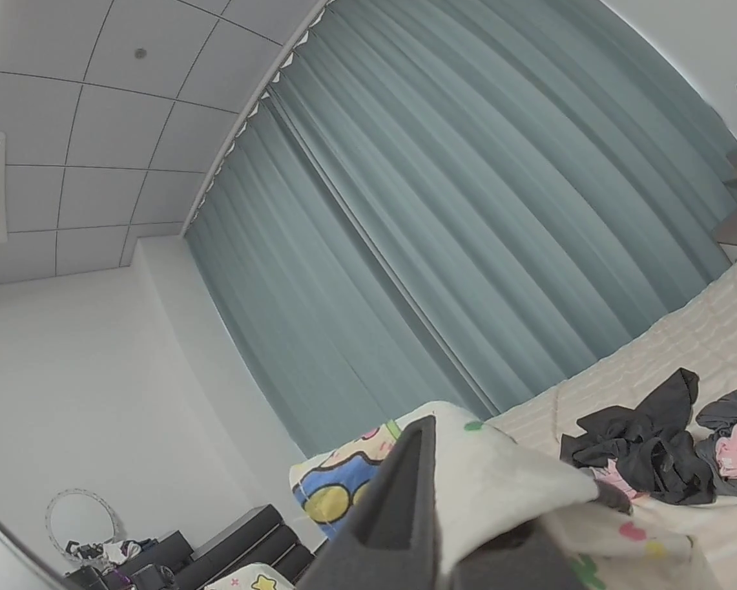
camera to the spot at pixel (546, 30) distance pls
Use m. 1.08 m.
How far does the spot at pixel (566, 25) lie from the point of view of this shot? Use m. 1.02 m.
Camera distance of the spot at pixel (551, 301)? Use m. 1.35 m.
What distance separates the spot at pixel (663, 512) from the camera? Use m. 0.37 m.
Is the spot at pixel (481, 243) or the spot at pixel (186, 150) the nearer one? The spot at pixel (481, 243).
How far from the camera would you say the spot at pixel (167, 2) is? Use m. 1.23 m.
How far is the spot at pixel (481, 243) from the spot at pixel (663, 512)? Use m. 1.28 m.
